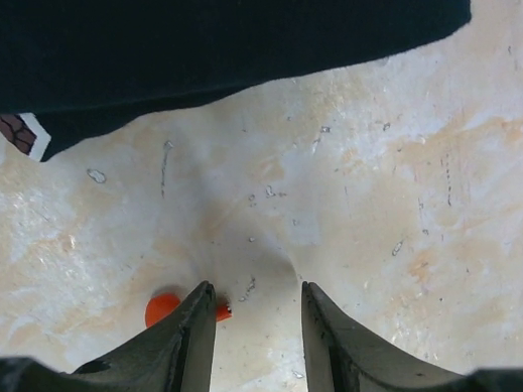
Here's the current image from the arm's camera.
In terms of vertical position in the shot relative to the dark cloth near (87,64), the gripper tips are further down.
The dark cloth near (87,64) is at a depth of 0.083 meters.
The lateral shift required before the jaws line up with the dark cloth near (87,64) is 0.037 meters to the left.
